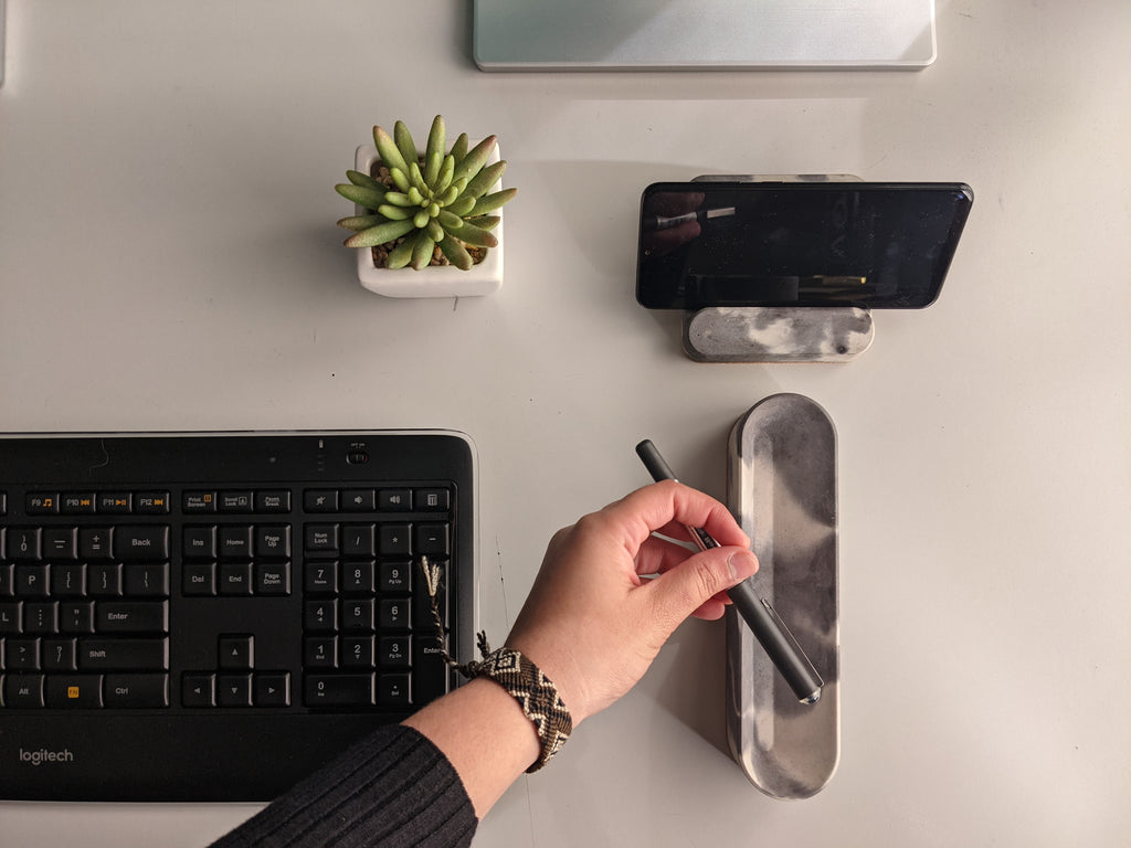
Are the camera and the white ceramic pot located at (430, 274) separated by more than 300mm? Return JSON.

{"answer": true}

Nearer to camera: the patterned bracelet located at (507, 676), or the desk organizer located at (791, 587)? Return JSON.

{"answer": "patterned bracelet"}

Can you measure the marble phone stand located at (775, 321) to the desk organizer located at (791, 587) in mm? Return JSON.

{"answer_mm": 136}

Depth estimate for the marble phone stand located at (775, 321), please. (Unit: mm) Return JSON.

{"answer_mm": 541}

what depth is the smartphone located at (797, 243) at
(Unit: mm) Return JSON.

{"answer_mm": 517}

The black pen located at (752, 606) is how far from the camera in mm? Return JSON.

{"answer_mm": 494}

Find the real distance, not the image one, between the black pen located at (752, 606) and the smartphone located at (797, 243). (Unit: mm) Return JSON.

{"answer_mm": 178}

